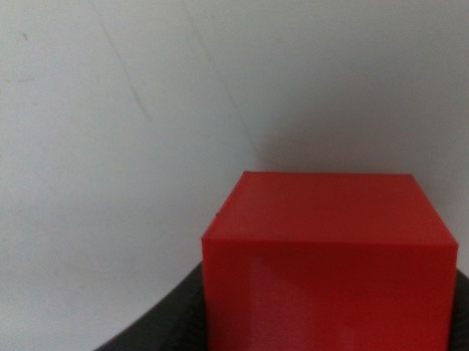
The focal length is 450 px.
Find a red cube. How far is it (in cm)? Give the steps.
Position in the image: (326, 266)
Opposite edges: (203, 266), (455, 266)
Size in the image = 455 - 203 = 252 px
Physical size: about 5.2 cm
Depth = focal length * physical size / size in the image = 450 * 5.2 / 252 = 9.3 cm
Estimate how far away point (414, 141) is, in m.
0.136
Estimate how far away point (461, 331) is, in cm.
9.3
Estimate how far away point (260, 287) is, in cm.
9.5
